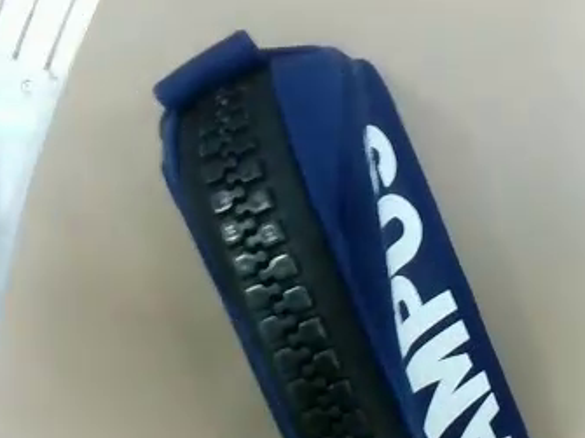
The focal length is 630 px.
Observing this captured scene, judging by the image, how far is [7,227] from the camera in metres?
0.409

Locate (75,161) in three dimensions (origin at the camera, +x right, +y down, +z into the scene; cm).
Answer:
(-8.9, -2.5, 24.8)

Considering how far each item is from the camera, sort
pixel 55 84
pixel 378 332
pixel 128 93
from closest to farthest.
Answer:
pixel 378 332, pixel 128 93, pixel 55 84

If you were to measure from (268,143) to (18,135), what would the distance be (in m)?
0.314

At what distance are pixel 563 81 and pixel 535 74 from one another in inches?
0.41

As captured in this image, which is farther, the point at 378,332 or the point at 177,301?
the point at 177,301

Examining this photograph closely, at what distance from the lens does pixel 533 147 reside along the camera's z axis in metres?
0.210

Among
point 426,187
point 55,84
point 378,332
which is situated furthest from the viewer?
point 55,84

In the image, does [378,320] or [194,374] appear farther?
[194,374]

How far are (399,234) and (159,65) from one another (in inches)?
4.54

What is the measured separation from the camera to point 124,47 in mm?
239

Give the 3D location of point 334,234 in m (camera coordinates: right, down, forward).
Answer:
(0.010, 0.004, 0.144)

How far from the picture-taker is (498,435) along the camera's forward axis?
0.637 feet

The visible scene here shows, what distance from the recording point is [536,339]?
21.7 cm

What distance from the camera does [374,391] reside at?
14.1 centimetres

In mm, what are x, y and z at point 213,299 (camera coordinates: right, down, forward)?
(-31, 31, 243)

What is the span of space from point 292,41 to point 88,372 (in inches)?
6.31

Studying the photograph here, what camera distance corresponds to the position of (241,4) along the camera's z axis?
0.746 feet

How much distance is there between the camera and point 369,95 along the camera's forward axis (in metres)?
0.201

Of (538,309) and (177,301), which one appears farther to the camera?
(177,301)

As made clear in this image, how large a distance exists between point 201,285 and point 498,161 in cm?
12.1

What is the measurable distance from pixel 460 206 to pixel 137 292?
13.1 cm

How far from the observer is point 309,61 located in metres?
0.160
